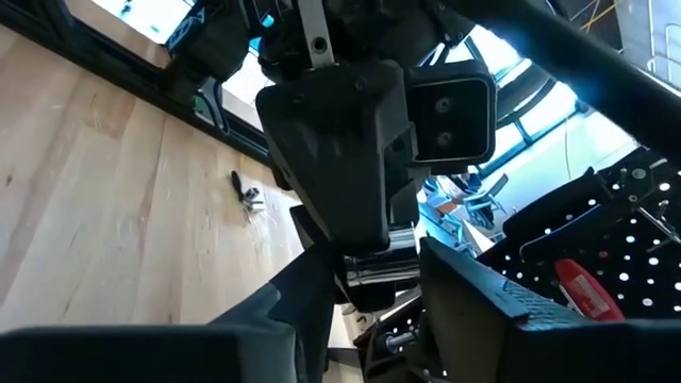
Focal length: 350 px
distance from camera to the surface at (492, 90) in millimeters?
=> ~166mm
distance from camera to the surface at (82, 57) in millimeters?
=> ~438mm
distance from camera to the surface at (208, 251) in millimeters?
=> ~416mm
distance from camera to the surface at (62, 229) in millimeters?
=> ~306mm
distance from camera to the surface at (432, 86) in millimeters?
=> ~169mm
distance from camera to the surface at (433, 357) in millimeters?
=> ~288mm
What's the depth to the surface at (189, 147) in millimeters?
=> ~512mm
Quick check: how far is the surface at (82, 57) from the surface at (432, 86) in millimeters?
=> ~483mm
